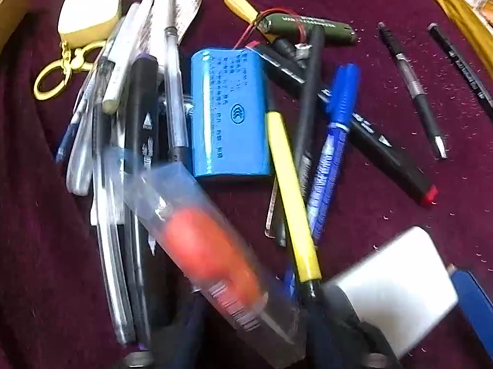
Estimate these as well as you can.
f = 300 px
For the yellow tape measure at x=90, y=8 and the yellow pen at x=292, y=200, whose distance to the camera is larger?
It's the yellow tape measure.
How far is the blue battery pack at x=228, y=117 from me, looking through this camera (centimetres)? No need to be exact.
Roughly 13 cm from the viewpoint.
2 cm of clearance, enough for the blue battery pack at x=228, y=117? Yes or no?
no
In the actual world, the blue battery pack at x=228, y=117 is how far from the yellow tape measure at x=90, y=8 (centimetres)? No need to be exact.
~15 cm
